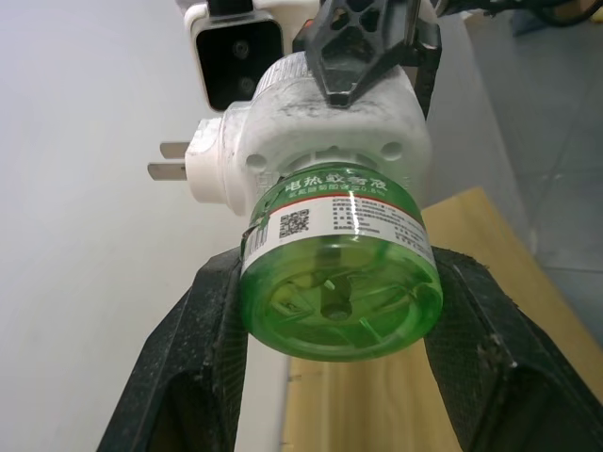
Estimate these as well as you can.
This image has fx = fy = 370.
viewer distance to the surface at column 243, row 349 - 7.7 cm
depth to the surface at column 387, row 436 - 34.4 cm
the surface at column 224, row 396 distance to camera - 6.4 cm
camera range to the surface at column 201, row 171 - 11.2 cm
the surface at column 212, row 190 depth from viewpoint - 11.3 cm
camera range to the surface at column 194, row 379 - 5.8 cm
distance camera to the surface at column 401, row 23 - 9.9 cm
